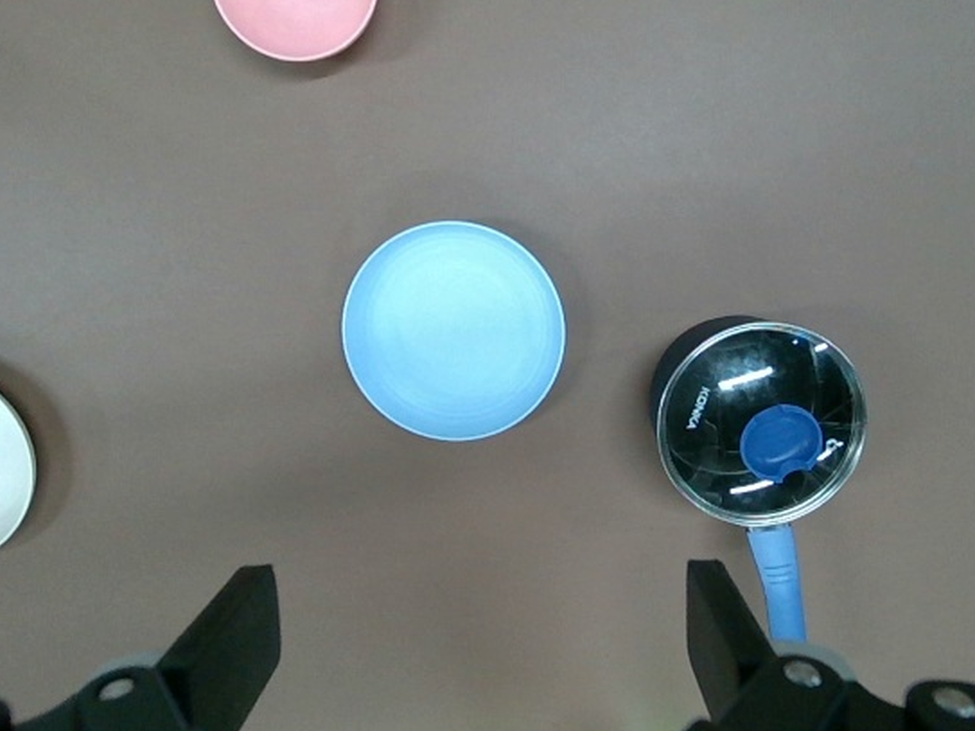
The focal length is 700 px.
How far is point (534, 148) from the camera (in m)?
0.62
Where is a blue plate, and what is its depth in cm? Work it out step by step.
Pixel: (455, 318)
Endpoints: (343, 330), (564, 330)
Size in the image = 564 - 343 = 221 px
Physical size ≈ 19.8 cm
Depth = focal length × physical size / size in the image = 700 × 19.8 / 221 = 62.7 cm
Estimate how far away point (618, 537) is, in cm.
66.9
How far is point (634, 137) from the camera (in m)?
0.61
